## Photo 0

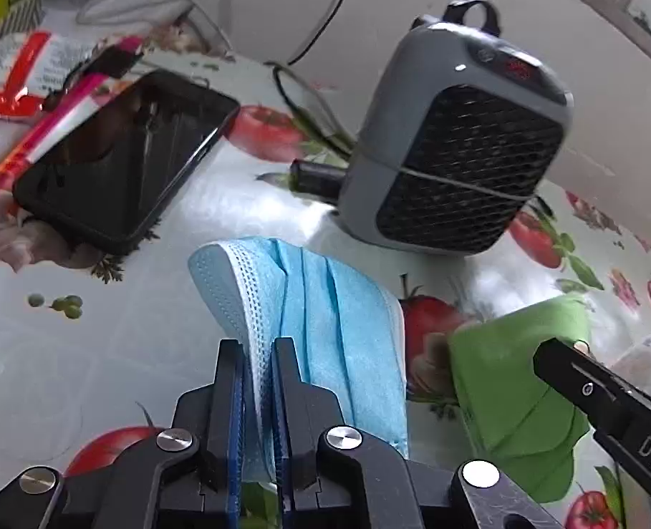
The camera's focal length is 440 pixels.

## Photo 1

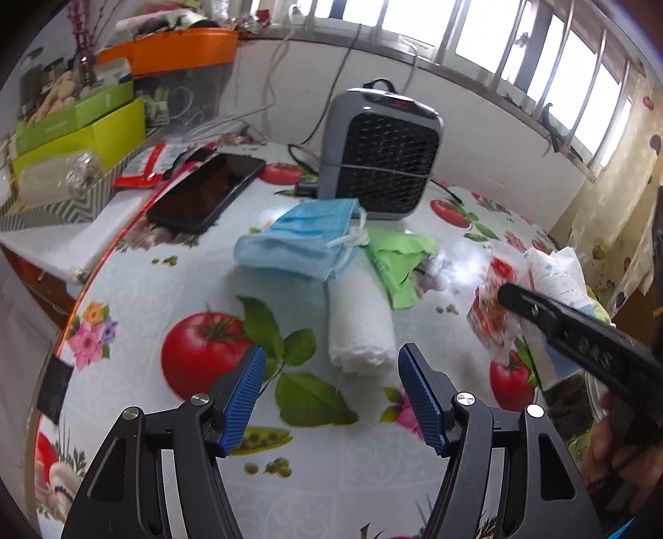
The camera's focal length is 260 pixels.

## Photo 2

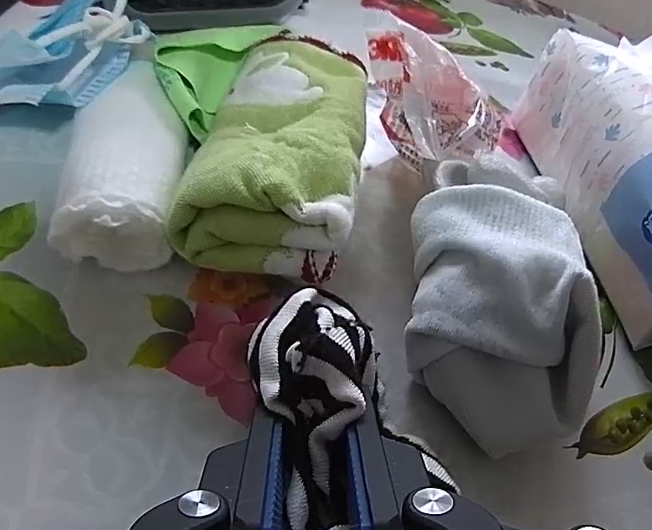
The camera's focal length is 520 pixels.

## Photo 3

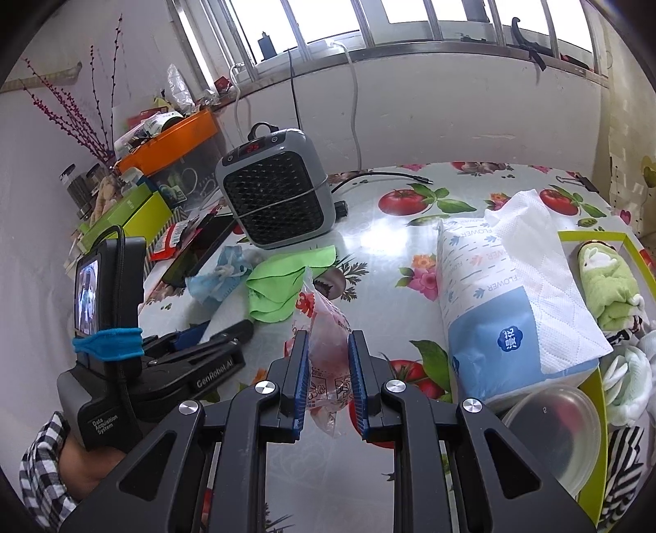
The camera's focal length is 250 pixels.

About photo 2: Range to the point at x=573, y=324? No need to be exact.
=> By my estimate, the point at x=573, y=324 is 13 cm from the camera.
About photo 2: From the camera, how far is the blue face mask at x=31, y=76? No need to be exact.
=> The depth of the blue face mask at x=31, y=76 is 16 cm.
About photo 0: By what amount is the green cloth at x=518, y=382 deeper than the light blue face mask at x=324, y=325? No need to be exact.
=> From the viewpoint, the green cloth at x=518, y=382 is farther than the light blue face mask at x=324, y=325 by approximately 5 cm.
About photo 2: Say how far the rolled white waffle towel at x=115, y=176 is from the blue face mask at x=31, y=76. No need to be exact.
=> The distance from the rolled white waffle towel at x=115, y=176 to the blue face mask at x=31, y=76 is 7 cm.
